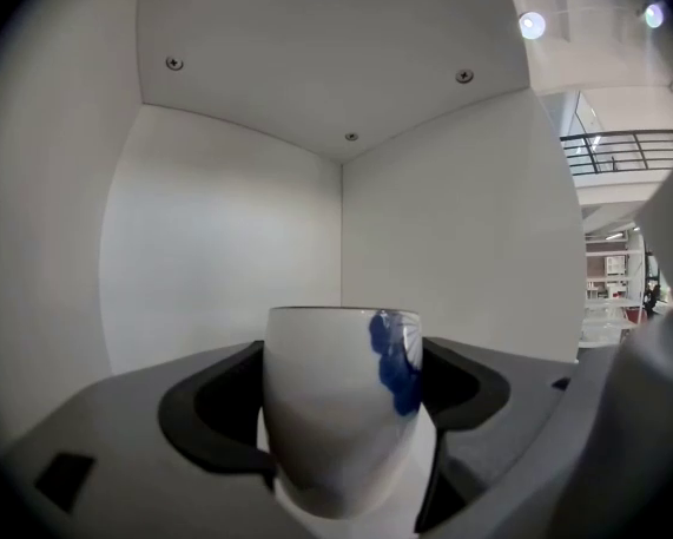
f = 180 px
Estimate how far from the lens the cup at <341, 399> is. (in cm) Depth: 5.7 centimetres.
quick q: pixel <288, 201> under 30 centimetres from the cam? yes
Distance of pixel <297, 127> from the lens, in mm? Pixel <297, 127> sits about 158 millimetres away.
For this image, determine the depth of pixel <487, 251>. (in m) About 0.112 metres from the camera.
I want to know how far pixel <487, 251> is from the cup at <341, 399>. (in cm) Close to 14.1 centimetres.
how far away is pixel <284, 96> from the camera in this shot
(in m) Roughly 0.113 metres.
